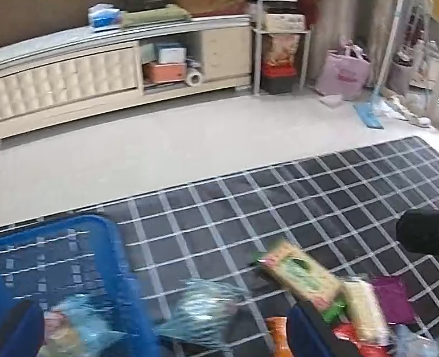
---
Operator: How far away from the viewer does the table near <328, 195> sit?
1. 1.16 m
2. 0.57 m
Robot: 2
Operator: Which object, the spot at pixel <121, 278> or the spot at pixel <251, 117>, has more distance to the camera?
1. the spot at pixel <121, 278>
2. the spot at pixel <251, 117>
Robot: 2
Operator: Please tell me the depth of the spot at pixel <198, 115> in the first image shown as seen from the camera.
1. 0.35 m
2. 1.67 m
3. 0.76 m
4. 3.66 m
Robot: 2
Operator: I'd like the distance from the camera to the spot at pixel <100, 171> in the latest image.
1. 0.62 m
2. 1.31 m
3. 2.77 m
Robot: 2
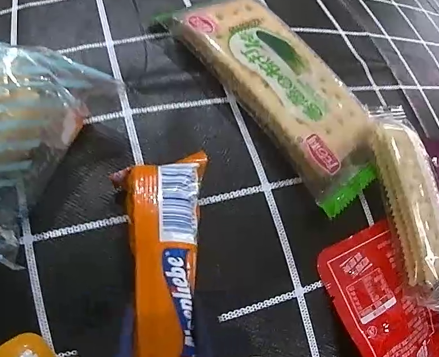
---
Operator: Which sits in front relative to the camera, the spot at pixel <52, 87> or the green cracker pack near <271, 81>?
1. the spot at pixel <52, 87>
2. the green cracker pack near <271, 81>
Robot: 1
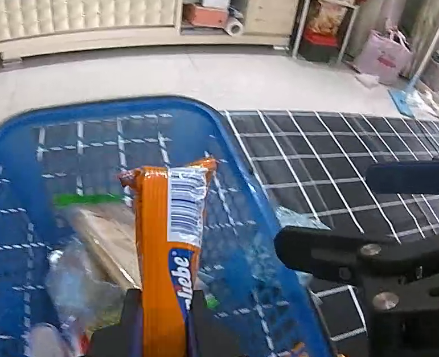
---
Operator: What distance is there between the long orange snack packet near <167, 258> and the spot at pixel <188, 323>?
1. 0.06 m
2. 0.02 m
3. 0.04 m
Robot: 2
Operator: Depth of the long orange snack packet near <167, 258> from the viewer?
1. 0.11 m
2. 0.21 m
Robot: 1
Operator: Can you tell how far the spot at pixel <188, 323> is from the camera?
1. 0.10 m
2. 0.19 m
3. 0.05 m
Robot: 1
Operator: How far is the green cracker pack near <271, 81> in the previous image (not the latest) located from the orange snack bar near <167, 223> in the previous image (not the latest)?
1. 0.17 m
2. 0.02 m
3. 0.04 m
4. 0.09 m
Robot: 4
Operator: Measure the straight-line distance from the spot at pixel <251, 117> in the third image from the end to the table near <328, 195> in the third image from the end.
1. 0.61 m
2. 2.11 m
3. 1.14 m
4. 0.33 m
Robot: 3
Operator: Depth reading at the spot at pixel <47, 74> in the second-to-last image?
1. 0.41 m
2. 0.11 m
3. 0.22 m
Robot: 2
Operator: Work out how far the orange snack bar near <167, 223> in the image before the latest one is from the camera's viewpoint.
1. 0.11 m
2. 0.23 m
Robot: 1
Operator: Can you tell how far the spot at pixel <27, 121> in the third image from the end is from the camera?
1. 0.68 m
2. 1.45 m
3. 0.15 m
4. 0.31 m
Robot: 2
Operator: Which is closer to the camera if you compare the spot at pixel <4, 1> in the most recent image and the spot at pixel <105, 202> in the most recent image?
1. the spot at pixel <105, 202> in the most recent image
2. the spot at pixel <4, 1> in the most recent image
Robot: 1
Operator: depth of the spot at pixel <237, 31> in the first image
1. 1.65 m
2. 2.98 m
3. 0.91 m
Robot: 1
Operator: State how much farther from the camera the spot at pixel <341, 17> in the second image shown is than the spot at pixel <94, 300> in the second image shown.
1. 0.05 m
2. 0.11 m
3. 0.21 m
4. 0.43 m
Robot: 2
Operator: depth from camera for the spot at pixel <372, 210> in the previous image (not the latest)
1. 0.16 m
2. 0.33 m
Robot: 1
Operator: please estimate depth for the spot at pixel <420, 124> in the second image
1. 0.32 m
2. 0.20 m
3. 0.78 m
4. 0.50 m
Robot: 2
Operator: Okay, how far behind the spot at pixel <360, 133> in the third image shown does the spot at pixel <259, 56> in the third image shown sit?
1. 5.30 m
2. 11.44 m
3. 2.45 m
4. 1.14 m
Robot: 4
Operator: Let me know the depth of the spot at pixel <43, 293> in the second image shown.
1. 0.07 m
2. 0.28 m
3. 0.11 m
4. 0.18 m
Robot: 3
